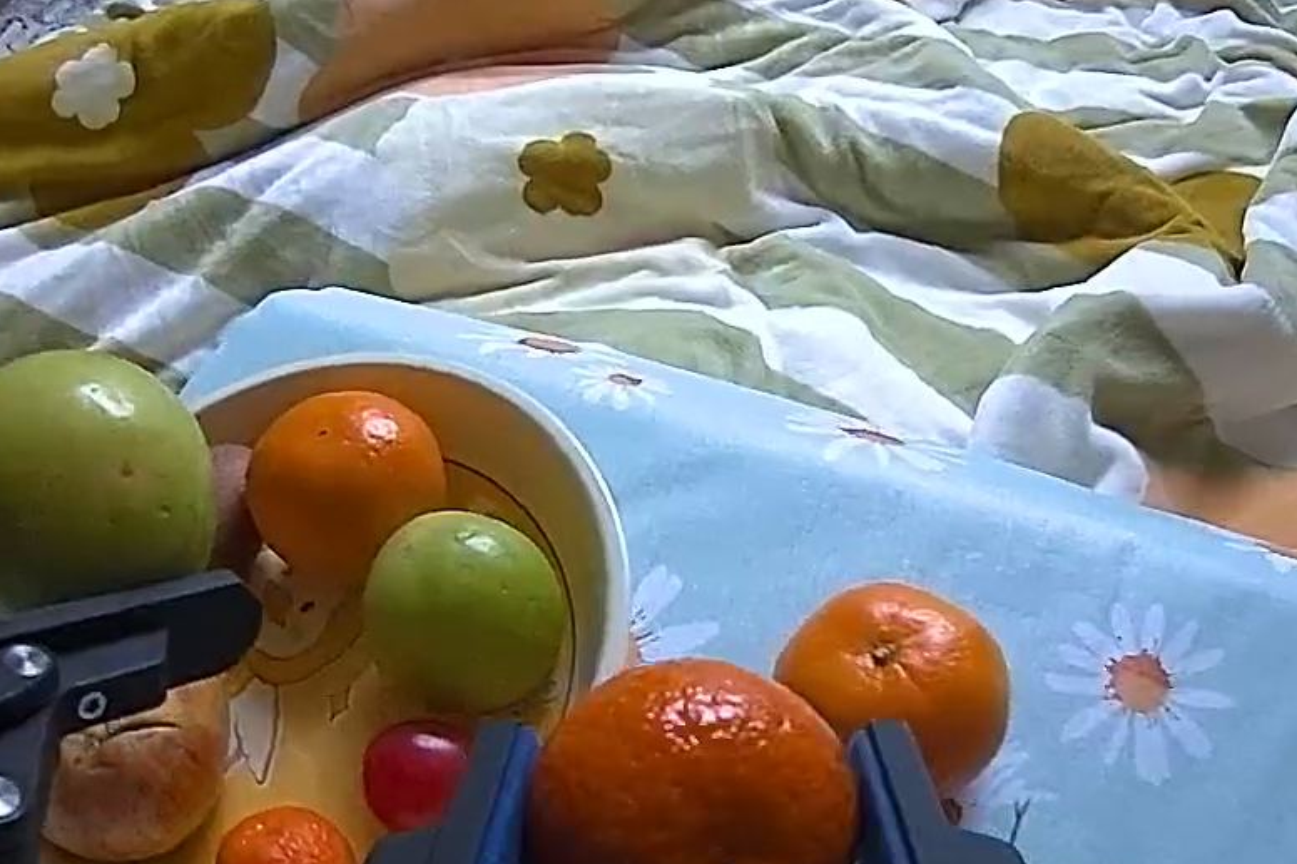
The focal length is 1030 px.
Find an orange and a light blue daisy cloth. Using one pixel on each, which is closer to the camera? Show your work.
Orange: at (691, 819), depth ~ 10.1 cm
Light blue daisy cloth: at (1266, 828), depth ~ 23.6 cm
Depths: 10.1 < 23.6
Closer: orange
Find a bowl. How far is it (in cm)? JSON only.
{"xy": [582, 475], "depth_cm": 28.4}
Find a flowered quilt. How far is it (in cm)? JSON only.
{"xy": [849, 139], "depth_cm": 67.0}
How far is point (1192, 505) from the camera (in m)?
0.48
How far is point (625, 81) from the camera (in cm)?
70.9
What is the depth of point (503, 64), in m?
0.77
